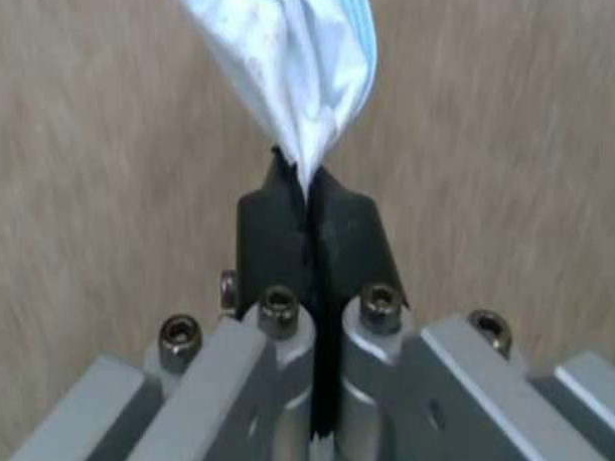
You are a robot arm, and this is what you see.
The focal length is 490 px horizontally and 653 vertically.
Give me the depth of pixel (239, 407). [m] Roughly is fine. 0.07 m
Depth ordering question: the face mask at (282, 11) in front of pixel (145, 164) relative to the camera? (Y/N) Y
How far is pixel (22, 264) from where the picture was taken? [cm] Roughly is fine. 21 cm
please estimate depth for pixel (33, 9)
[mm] 252 mm
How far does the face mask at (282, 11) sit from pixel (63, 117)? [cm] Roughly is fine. 16 cm
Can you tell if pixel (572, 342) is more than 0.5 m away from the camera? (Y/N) N
